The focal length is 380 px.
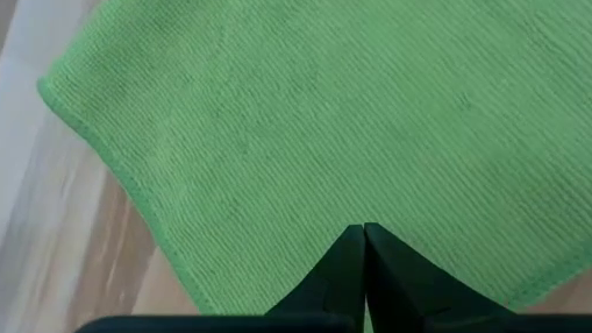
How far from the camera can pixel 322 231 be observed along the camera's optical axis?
0.135 meters

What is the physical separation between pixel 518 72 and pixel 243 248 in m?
0.114

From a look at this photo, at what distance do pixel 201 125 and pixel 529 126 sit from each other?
119mm

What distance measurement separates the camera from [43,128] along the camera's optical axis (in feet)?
0.621

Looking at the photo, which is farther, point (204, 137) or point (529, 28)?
point (204, 137)

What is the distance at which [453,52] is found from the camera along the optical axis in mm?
123

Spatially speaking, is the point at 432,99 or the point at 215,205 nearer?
the point at 432,99

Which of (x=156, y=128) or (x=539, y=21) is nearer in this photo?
(x=539, y=21)

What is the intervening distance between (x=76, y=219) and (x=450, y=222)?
16.2cm

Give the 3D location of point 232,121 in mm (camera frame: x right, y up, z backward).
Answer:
(-25, 18, -152)

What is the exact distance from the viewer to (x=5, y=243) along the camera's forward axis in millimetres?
193

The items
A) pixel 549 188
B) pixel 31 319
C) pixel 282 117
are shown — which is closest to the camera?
pixel 549 188

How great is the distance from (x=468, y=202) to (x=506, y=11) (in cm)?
6.3

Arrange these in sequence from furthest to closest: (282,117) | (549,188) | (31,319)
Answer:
(31,319)
(282,117)
(549,188)

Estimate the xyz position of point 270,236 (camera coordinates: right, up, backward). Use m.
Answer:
(-0.009, -0.026, -0.142)

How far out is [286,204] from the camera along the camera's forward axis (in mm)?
141

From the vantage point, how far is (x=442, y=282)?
0.217 ft

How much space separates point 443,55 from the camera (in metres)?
0.124

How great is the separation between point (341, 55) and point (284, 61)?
0.022 metres

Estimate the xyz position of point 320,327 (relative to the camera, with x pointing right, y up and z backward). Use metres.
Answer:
(0.002, -0.015, -0.034)

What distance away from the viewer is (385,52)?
0.132m

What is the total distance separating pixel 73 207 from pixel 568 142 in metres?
0.199

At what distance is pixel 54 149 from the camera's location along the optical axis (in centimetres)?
18.6
